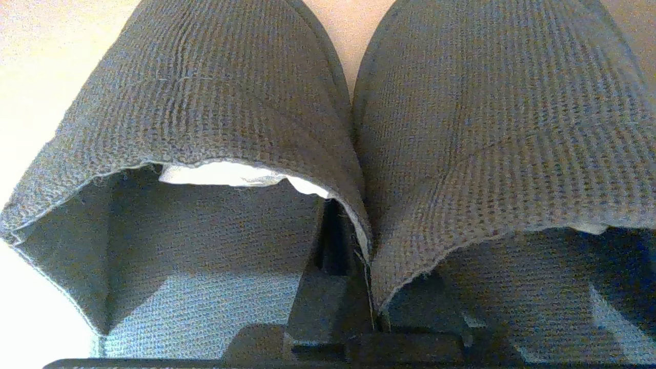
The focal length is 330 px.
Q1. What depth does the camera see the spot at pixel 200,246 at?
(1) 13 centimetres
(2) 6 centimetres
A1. 1

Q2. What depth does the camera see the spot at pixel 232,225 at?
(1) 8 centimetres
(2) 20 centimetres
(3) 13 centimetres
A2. 3

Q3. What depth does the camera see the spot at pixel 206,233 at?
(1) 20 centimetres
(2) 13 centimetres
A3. 2

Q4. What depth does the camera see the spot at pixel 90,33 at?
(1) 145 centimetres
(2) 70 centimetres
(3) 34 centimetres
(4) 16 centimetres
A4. 4

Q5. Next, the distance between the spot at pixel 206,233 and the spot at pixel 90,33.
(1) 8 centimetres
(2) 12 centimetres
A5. 2

